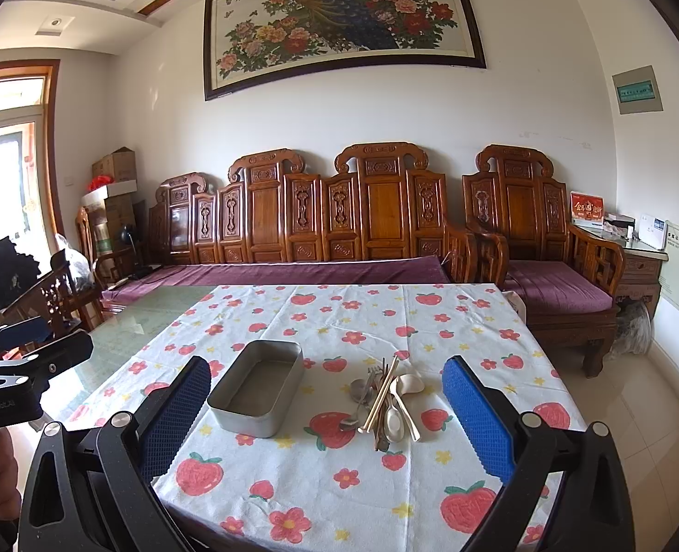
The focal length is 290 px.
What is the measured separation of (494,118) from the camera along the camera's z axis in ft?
4.22

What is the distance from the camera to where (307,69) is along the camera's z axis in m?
1.37

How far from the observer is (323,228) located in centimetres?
159.4

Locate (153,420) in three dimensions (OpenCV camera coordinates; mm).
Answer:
(-57, 45, 66)

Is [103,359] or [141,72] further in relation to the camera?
[141,72]

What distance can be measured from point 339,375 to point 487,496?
35.8cm

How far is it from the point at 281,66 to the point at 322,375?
174.0 cm

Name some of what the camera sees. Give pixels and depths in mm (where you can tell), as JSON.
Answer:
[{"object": "side cabinet", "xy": [639, 265]}, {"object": "empty rectangular metal tin", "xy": [258, 393], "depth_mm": 491}]

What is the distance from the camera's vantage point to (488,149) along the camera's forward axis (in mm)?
1328

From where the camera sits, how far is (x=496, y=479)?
272 millimetres

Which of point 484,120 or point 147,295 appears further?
point 484,120

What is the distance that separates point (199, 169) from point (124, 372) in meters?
1.61

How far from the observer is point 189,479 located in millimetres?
297

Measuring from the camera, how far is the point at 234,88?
58.08 inches

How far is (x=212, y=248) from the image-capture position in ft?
5.75

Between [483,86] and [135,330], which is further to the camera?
[483,86]

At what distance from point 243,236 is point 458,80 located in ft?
5.36

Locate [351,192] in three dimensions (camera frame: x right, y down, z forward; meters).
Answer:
(0.070, -0.467, 1.540)
